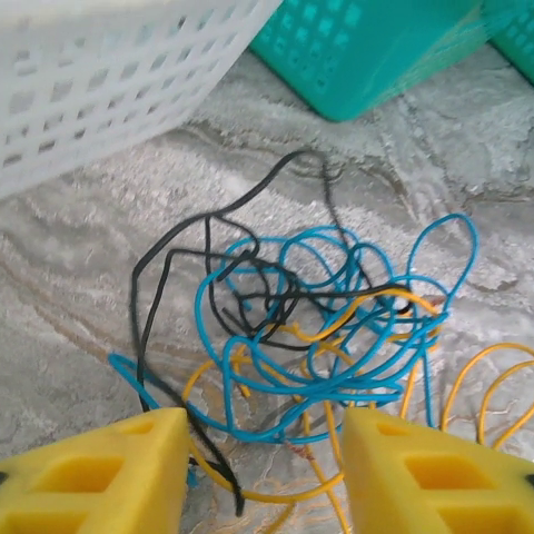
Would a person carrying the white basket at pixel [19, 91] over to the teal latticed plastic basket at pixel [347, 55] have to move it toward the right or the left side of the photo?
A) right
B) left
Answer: A
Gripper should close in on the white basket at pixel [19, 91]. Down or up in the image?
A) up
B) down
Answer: A
